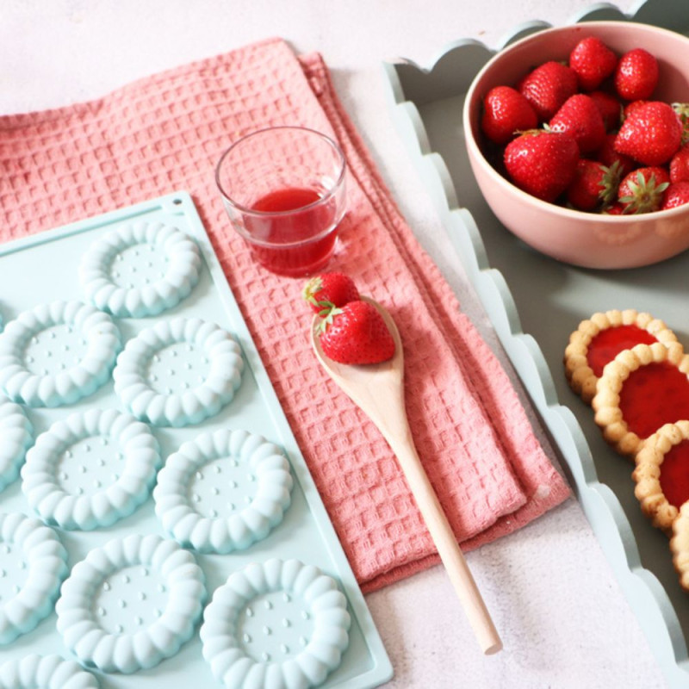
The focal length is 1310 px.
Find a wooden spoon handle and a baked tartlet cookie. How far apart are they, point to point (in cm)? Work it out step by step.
Wooden spoon handle: pixel (445, 541), depth ≈ 62.6 cm
Baked tartlet cookie: pixel (608, 344), depth ≈ 67.3 cm
Difference in the image plane ≈ 12.8 cm
Depth difference = 67.3 − 62.6 = 4.7 cm
Total distance = √(difference in the image plane² + depth difference²) = √(12.8² + 4.7²) = 13.6 cm
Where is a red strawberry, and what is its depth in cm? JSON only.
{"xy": [356, 334], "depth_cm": 67.3}
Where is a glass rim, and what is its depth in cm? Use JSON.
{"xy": [293, 211], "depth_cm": 70.2}
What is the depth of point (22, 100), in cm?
83.4
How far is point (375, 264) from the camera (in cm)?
73.7
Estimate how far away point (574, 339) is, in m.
0.672
